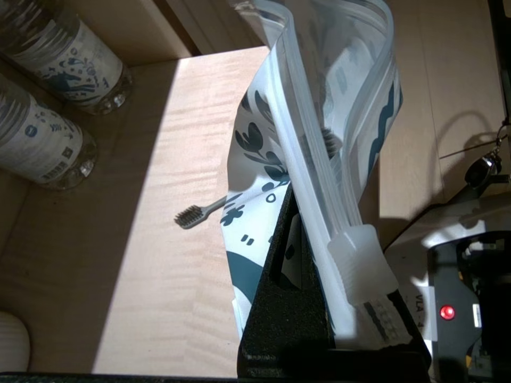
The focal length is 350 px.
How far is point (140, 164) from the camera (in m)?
0.34
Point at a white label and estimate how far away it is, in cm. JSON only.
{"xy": [37, 155], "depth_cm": 30.4}
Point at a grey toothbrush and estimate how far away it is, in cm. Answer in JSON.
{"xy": [196, 213], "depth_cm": 29.2}
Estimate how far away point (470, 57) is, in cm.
116.6
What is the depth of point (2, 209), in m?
0.35
